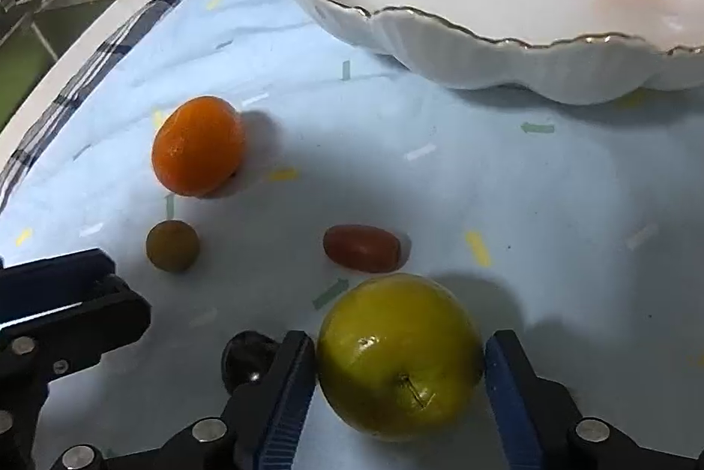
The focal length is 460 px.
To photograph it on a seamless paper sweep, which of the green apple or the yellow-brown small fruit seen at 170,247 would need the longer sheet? the green apple
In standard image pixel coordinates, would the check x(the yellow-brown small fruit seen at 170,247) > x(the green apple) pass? no
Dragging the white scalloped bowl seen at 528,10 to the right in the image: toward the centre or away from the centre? away from the centre
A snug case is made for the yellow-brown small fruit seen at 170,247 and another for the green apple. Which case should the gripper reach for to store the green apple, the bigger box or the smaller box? the bigger box
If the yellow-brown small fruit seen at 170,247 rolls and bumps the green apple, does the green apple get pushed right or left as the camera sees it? right
